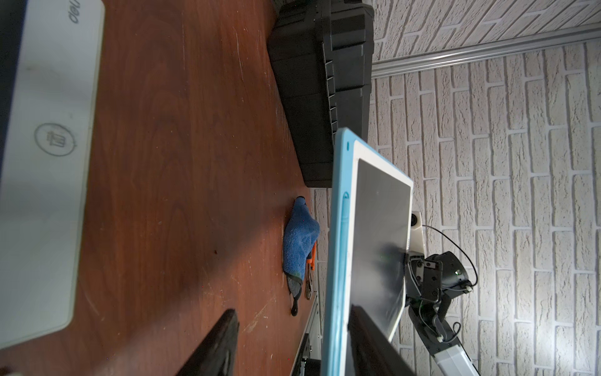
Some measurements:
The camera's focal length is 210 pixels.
- Is nudging the tablet to the left in the camera frame the way to close the gap between it and the gripper?
= yes
- Shifting the gripper to the camera's right: is that moving closer to the tablet?
= yes
